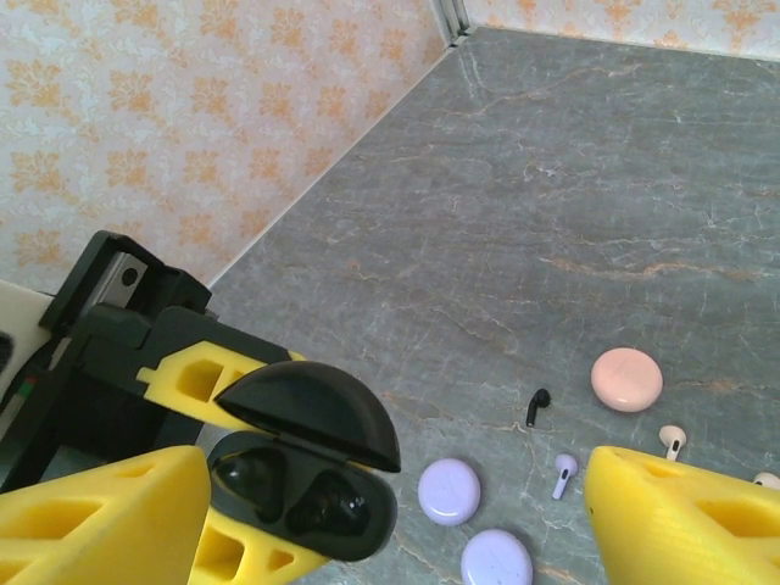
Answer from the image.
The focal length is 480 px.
Should a person facing the camera turn left to look at the pink case at (628, 379)?
=> yes
Suppose the lavender earbud at (563, 473) is slid to the right in the camera's view while the gripper stays still. Relative to the gripper, is the lavender earbud at (563, 473) moving toward it or away from it?
=> away from it
